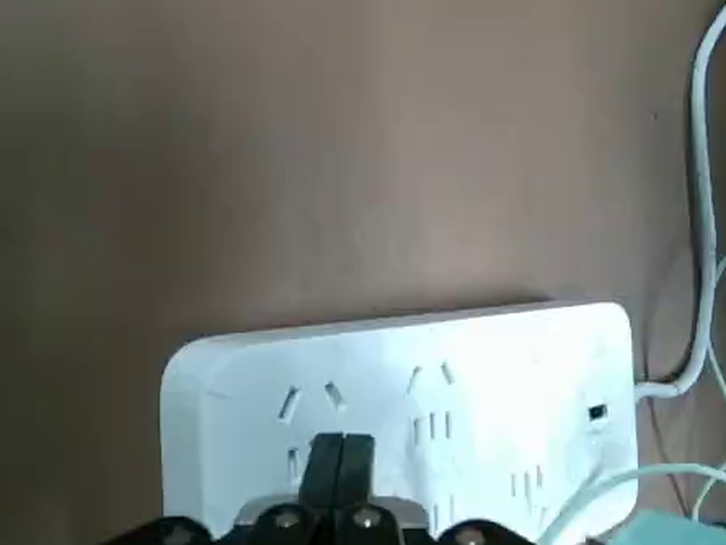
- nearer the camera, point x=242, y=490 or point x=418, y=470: Point x=242, y=490
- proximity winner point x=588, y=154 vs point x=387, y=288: Point x=387, y=288
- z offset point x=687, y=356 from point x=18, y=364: 19.5 centimetres
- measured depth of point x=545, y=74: 27.3 centimetres
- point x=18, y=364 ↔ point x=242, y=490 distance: 5.8 centimetres
